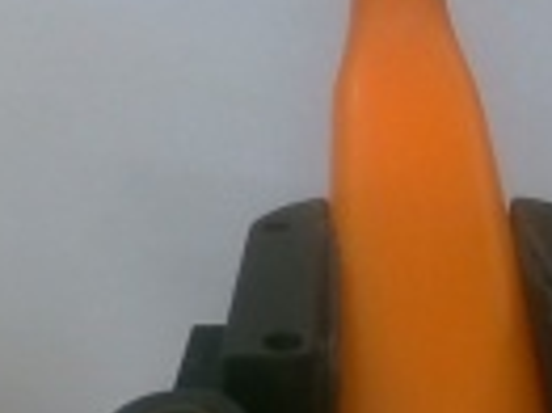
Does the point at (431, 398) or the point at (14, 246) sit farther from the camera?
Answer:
the point at (14, 246)
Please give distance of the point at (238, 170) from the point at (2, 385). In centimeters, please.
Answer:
8.0cm
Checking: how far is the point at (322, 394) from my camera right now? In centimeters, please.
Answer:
7.8cm
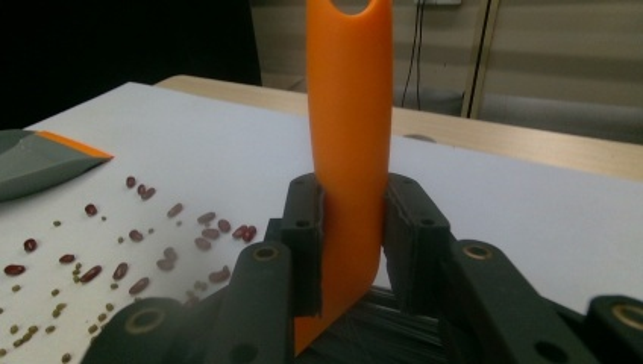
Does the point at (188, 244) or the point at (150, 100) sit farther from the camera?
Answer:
the point at (150, 100)
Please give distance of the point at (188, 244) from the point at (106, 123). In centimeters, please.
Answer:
33.2cm
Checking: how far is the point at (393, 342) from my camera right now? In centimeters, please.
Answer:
19.0cm
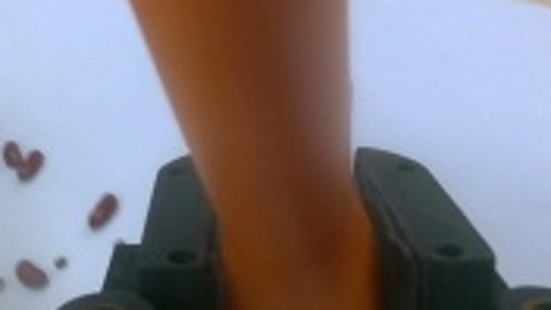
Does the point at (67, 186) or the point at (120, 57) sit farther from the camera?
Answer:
the point at (120, 57)
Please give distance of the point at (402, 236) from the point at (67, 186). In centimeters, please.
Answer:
23.7cm
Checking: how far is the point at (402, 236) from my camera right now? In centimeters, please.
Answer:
8.3cm
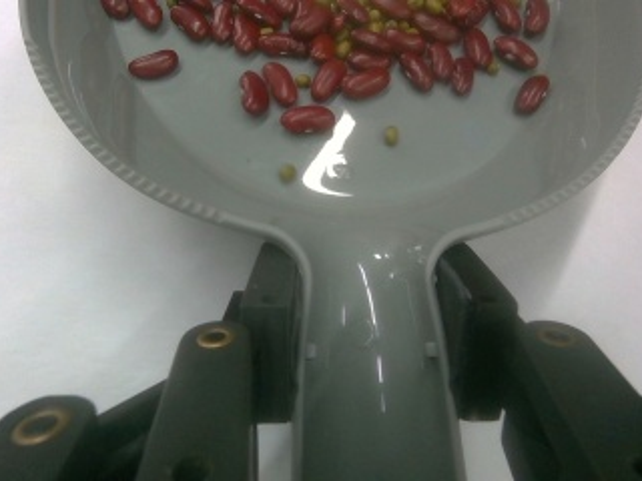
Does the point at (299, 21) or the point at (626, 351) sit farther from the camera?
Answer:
the point at (299, 21)
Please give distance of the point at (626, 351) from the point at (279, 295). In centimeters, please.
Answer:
11.5cm
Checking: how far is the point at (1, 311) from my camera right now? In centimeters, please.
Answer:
12.6cm
